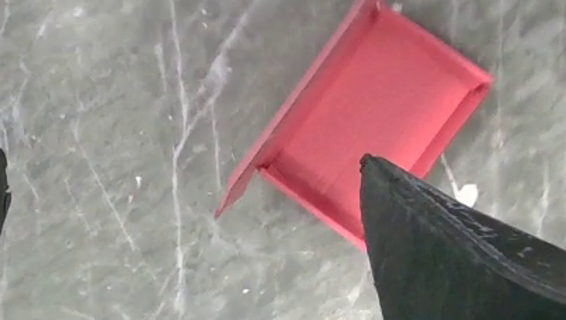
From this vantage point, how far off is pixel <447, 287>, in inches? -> 4.0 in
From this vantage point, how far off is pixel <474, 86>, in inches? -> 15.1 in
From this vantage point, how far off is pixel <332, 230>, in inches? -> 16.0 in
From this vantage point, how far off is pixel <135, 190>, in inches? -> 16.3 in
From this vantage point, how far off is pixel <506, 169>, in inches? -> 15.6 in
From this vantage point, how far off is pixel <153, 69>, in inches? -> 16.1 in
